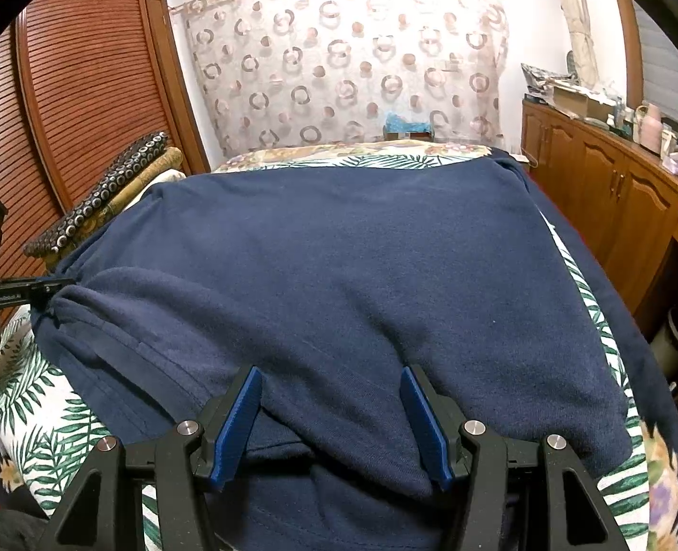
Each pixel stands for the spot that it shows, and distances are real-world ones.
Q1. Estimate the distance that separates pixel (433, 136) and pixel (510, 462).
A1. 200.4 cm

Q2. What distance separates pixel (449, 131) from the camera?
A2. 177.1 cm

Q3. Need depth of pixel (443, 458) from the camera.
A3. 6.4 cm

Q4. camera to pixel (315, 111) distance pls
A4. 186.4 cm

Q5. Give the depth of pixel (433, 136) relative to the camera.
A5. 172.0 cm

